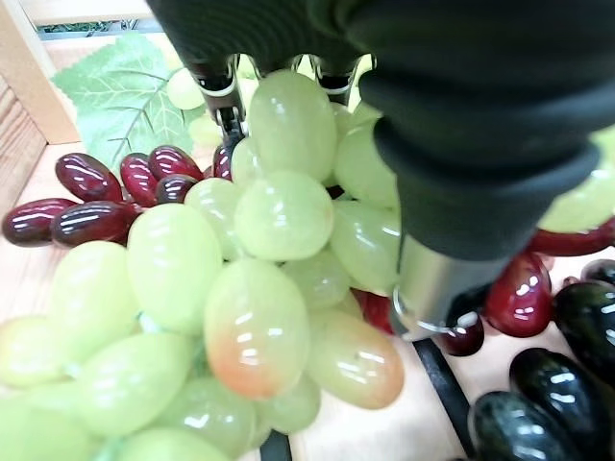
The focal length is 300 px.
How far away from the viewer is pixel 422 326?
0.09m

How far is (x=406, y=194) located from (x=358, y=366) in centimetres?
5.7

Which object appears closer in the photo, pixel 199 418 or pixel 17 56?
pixel 199 418

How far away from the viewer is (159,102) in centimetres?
19.0

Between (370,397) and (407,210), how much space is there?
0.200 ft

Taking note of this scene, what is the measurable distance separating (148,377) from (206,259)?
0.04 meters

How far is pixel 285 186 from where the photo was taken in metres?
0.09

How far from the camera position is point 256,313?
0.08m

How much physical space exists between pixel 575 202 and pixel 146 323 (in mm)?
139

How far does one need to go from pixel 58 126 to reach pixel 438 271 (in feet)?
0.94

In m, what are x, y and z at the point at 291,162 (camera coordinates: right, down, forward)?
(-0.007, -0.028, 0.099)

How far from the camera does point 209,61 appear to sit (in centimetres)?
9.7

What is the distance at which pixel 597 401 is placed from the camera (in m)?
0.09

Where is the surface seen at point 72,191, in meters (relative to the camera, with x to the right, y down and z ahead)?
(-0.120, -0.028, 0.150)

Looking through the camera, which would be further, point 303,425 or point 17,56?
point 17,56

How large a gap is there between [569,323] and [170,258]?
128mm

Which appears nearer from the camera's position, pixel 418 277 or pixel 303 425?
pixel 418 277

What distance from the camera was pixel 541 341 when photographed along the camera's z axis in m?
0.13

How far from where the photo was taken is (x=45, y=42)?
0.20 m

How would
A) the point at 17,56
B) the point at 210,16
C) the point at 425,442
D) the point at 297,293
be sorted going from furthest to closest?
the point at 17,56, the point at 425,442, the point at 297,293, the point at 210,16

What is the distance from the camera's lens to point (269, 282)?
0.280 feet

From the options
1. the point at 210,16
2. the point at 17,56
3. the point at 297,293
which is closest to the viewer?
the point at 210,16

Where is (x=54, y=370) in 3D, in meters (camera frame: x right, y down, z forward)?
(-0.075, 0.035, 0.086)
